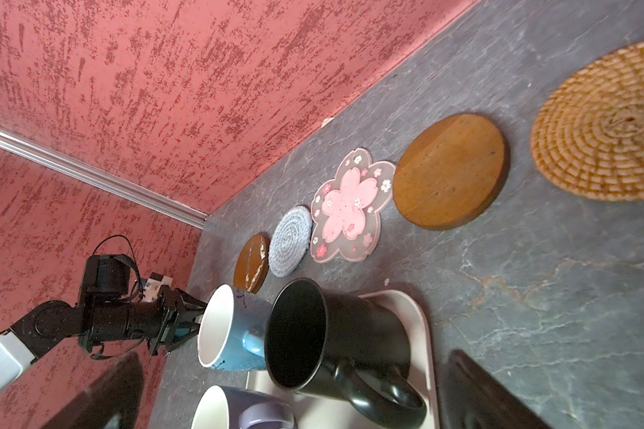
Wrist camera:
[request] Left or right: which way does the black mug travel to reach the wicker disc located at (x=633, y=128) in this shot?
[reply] right
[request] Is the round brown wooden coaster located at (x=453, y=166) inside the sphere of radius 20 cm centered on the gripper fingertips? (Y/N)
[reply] N
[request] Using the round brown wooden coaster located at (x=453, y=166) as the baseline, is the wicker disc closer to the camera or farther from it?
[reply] closer
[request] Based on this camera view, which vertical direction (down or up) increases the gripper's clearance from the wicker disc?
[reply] down
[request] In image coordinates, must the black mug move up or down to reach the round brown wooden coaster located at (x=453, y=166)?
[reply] up
